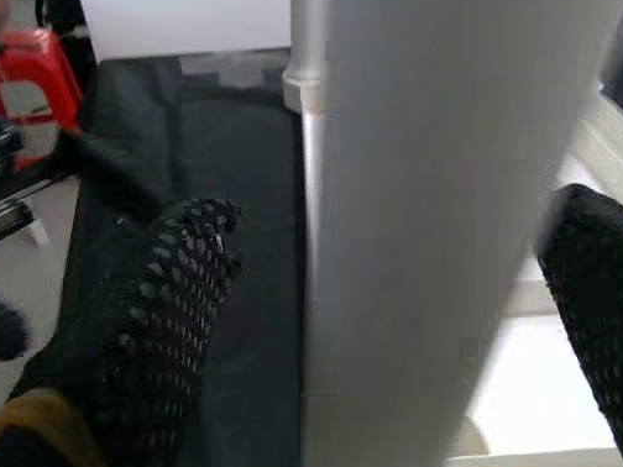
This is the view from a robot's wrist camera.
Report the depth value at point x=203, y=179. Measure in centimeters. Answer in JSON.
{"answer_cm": 54.4}

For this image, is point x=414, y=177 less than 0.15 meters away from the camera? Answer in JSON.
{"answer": true}

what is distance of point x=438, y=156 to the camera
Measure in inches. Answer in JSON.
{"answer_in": 2.5}

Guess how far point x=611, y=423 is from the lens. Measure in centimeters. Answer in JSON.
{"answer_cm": 7.2}

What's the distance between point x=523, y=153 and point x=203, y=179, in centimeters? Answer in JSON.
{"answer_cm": 50.4}

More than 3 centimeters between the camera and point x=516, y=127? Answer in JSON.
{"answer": true}

